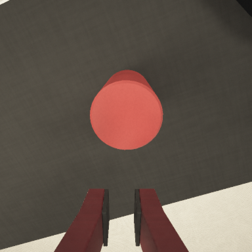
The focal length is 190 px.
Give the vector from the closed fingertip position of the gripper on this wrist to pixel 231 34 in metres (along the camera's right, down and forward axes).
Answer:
(0.094, -0.125, 0.055)

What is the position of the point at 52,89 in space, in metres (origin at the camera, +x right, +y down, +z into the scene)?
(-0.072, -0.036, 0.182)

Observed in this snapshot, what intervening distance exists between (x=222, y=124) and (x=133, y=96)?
13.0cm

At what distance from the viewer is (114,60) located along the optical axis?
0.172 m

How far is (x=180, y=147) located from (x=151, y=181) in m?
0.054

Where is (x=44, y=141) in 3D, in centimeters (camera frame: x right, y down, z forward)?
(-8.9, 1.7, 20.2)

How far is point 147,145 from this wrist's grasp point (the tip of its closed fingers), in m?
0.100

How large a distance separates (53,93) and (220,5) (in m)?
0.167

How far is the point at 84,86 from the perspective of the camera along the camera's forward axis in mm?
181

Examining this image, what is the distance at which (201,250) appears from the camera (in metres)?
1.594

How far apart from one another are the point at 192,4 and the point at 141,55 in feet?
0.188

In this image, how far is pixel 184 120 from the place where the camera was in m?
0.191

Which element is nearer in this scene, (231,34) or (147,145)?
(231,34)

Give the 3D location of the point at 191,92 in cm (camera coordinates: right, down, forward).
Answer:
(6.3, -3.3, 18.1)

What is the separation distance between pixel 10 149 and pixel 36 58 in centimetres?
10.5

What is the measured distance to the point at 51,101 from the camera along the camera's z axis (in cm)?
18.6

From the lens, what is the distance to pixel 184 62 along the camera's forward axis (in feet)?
0.563

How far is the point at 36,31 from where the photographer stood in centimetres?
16.4

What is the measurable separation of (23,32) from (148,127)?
143 millimetres

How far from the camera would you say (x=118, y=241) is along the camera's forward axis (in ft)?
5.153

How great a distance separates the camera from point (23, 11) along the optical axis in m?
0.159
